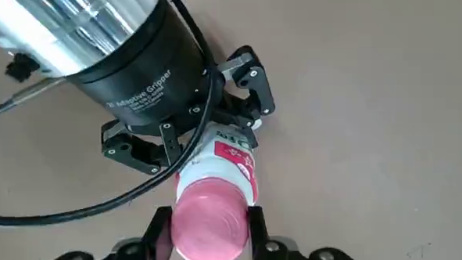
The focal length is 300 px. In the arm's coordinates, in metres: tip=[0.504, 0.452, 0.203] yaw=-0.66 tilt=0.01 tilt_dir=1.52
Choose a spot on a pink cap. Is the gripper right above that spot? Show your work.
Pink cap: pixel (207, 229)
Going straight down, the gripper lands at: (211, 218)
Offset right in the picture ≈ -0.002 m
Offset up in the picture ≈ -0.001 m
Picture right, in the arm's axes = (cos(yaw), sin(yaw)) = (cos(-0.66), sin(-0.66)) = (0.790, -0.613)
Picture up, in the arm's axes = (-sin(yaw), cos(yaw)) = (0.613, 0.790)
Move = offset right × picture right + offset up × picture up = -0.002 × (0.790, -0.613) + (-0.001) × (0.613, 0.790) = (-0.002, 0.000) m
Target = tip + move = (0.504, 0.452) + (-0.002, 0.000) = (0.502, 0.452) m
Distance to move = √((-0.002)² + 0.000²) = 0.002 m
Lined up (within 0.02 m)? 0.002 < 0.02, so yes
